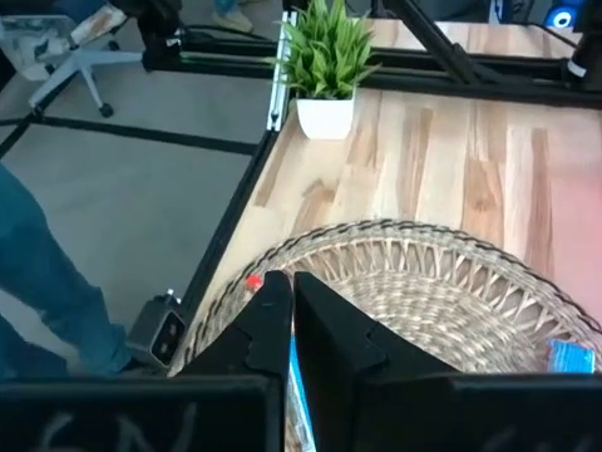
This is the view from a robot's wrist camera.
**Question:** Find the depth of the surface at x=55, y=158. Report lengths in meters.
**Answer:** ~1.741 m

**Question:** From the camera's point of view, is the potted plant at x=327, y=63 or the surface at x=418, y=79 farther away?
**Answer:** the surface at x=418, y=79

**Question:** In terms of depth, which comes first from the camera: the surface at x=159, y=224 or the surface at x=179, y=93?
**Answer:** the surface at x=159, y=224

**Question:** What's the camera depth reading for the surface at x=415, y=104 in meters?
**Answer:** ~0.559 m

